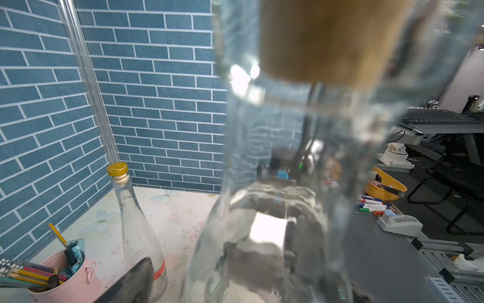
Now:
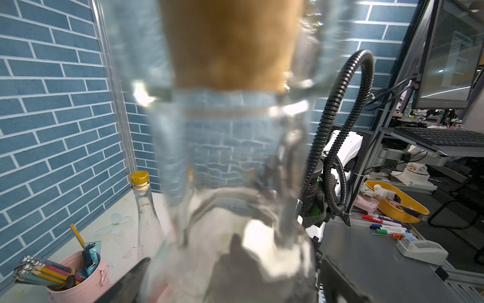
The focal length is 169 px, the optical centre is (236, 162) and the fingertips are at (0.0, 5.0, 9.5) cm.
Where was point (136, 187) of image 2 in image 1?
[115, 180]
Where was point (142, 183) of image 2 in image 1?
[121, 175]
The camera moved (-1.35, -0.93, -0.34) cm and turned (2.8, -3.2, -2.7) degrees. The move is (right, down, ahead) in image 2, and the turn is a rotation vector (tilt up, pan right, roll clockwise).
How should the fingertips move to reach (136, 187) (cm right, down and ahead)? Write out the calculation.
In image 1: (115, 180)
Lens distortion: small
Corrected for the turn = (115, 180) rotated by (-2.8, 3.2, 2.7) degrees = (127, 182)
Shift in x = 127 − 136 = -9 px, too small to triangulate
Depth by eye ≈ 29.5 cm
Right of the camera ≈ -17.4 cm
Down from the camera ≈ 4.1 cm
Offset = (right, down, depth) − fingertips = (-17.4, 4.1, 29.5) − (0.0, 5.0, 9.5) = (-17.4, -0.9, 20.0) cm
If I closed now, would that point be between the fingertips? no
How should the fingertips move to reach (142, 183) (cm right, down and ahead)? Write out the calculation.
In image 1: (121, 175)
Lens distortion: small
Corrected for the turn = (121, 175) rotated by (-2.8, 3.2, 2.7) degrees = (133, 178)
Shift in x = 133 − 142 = -9 px, too small to triangulate
Depth by eye ≈ 29.5 cm
Right of the camera ≈ -16.3 cm
Down from the camera ≈ 3.5 cm
Offset = (right, down, depth) − fingertips = (-16.3, 3.5, 29.5) − (0.0, 5.0, 9.5) = (-16.3, -1.5, 20.0) cm
If I closed now, would that point be between the fingertips? no
